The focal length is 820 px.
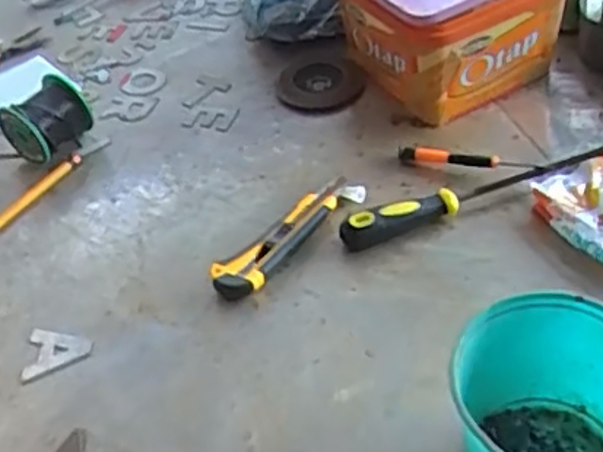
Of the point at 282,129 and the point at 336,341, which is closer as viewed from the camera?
the point at 336,341

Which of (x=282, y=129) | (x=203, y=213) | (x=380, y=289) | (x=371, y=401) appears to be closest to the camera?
(x=371, y=401)

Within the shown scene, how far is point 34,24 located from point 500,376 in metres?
0.776

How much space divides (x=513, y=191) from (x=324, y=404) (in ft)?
0.932

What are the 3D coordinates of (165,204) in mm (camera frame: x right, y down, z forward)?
(-128, -20, 783)

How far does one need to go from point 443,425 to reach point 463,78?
15.74 inches

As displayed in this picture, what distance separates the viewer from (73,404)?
0.636 m

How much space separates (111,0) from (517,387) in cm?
74.2

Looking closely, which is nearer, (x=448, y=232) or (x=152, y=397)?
(x=152, y=397)

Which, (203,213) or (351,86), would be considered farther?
(351,86)

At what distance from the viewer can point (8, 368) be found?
2.176 feet

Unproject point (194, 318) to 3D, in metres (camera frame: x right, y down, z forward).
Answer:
(-0.088, 0.077, 0.684)

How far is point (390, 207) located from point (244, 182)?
0.155 meters

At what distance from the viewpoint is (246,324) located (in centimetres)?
67.5

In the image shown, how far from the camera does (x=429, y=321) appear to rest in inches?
25.38

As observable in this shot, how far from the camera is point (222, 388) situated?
2.051 feet

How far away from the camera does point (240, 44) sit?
967 mm

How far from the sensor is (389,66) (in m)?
0.888

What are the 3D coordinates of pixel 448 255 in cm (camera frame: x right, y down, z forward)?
(12.8, 2.6, 70.8)

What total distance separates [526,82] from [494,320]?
45.7 centimetres

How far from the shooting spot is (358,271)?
70.6 cm

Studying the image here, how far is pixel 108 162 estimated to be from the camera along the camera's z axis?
0.832 metres

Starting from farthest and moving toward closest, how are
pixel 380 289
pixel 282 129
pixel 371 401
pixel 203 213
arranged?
pixel 282 129 → pixel 203 213 → pixel 380 289 → pixel 371 401
